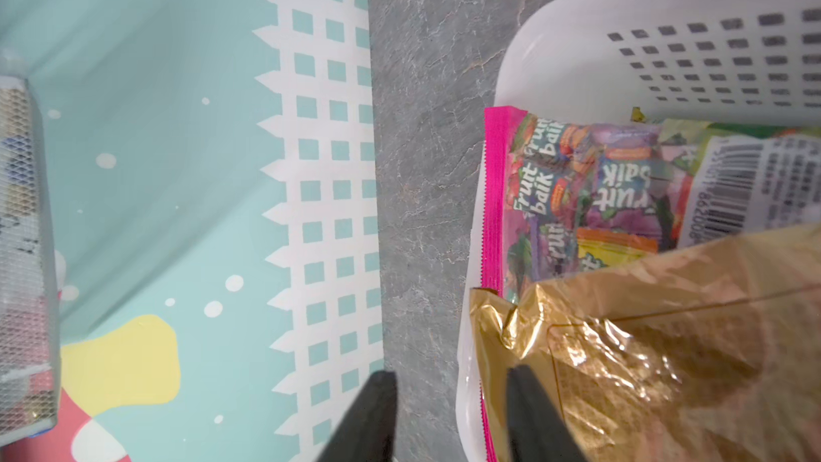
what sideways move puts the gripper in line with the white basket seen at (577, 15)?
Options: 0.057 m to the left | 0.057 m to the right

0.057 m to the right

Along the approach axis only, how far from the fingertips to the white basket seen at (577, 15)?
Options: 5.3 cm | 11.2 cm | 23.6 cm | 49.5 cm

11.2 cm

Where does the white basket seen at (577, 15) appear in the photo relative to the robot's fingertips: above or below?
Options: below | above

above

